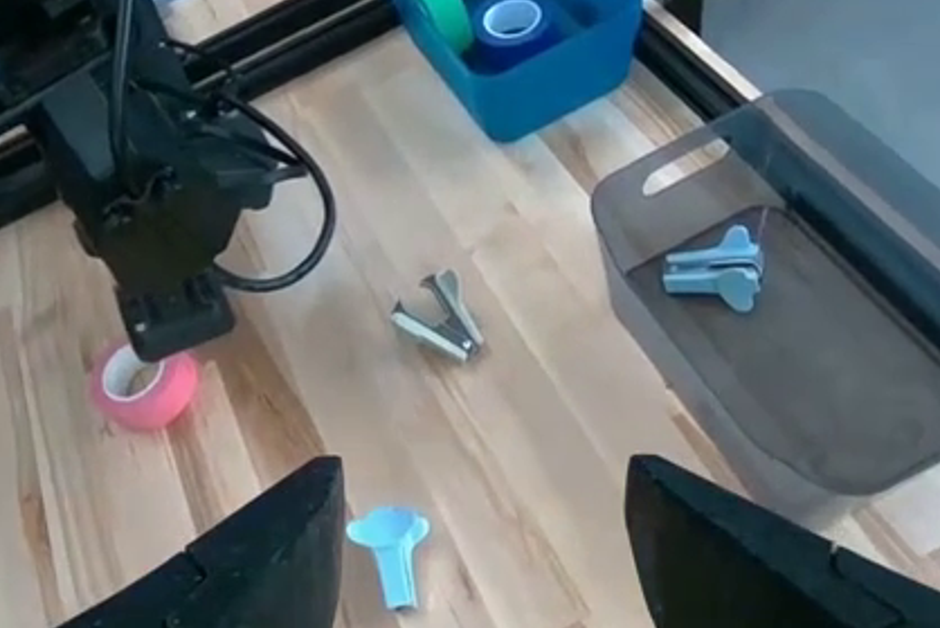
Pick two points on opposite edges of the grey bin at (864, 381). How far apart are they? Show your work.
True size: about 20.7 cm
Edges: (743, 106), (937, 462)
Size in the image = sqrt((937 - 743)^2 + (462 - 106)^2) = 405 px
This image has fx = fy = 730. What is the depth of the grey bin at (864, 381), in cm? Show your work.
Distance from the camera = focal length * true size / size in the image = 730 * 20.7 / 405 = 37.3 cm
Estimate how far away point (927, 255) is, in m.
0.36
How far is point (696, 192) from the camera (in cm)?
42.7
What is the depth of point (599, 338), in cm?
43.0
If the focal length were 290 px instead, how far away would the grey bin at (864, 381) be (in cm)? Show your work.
Distance from the camera = focal length * true size / size in the image = 290 * 20.7 / 405 = 14.8 cm
